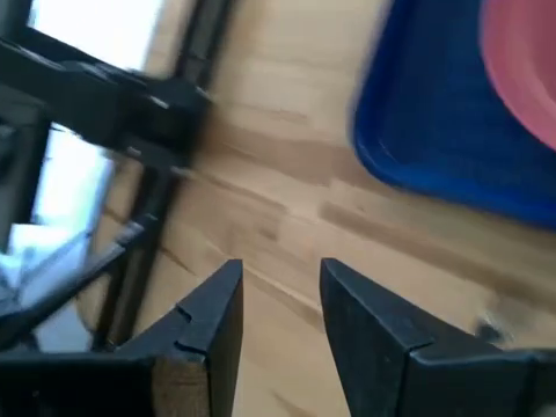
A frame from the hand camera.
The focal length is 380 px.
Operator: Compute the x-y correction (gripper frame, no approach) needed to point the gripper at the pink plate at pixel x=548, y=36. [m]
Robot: Aligning the claw with the pink plate at pixel x=548, y=36 in gripper coordinates takes 0.210 m to the right and 0.078 m up.
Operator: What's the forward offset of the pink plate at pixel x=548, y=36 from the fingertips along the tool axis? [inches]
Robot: The remaining forward travel before the fingers are even with the pink plate at pixel x=548, y=36 is 8.2 in.
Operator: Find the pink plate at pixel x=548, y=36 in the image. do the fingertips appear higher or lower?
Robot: The fingertips are lower in the image.
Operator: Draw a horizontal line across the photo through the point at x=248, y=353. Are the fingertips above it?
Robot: Yes.
